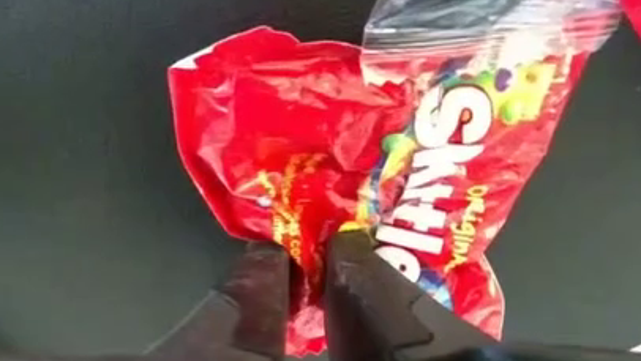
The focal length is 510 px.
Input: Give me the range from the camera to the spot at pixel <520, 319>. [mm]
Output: 139 millimeters
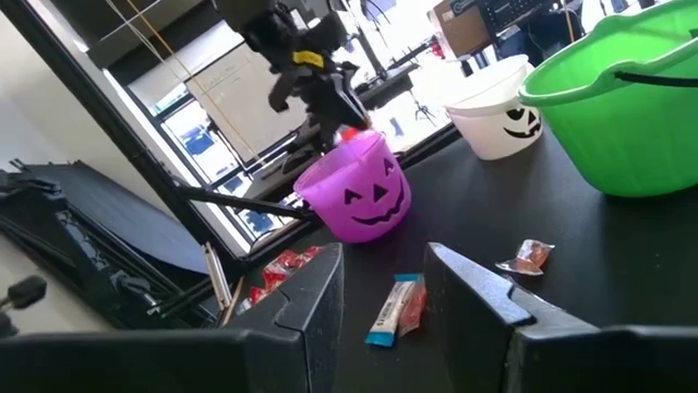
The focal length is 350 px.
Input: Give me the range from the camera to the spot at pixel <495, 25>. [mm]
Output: 2224 millimeters
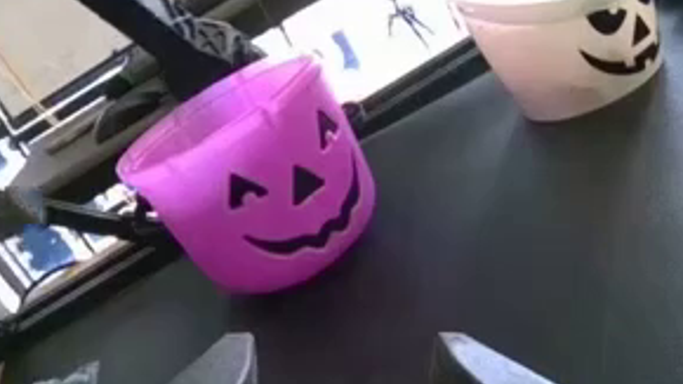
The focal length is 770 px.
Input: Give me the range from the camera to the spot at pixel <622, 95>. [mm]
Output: 570 millimeters
